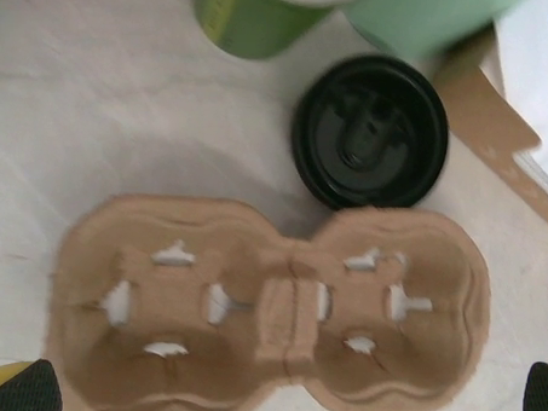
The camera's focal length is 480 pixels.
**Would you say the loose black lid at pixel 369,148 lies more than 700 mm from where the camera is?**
no

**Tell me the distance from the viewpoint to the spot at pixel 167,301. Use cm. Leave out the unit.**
25.0

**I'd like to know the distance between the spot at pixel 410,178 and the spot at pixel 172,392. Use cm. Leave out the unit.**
17.1

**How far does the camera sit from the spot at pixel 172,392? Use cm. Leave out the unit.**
21.0

